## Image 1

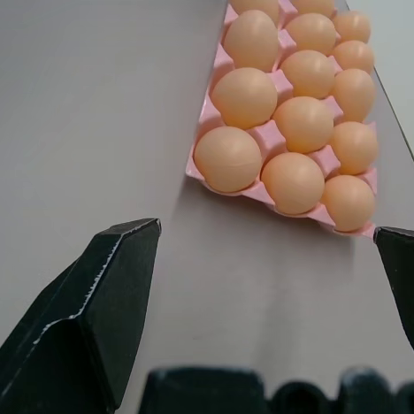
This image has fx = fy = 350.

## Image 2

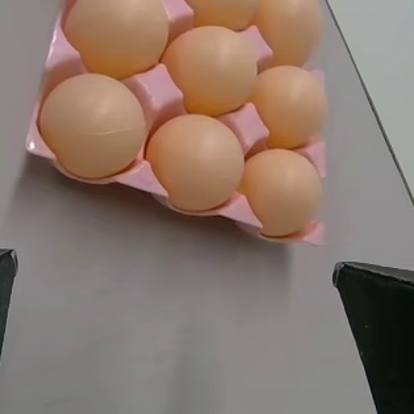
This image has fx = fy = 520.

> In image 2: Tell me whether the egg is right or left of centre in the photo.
left
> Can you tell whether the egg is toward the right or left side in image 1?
right
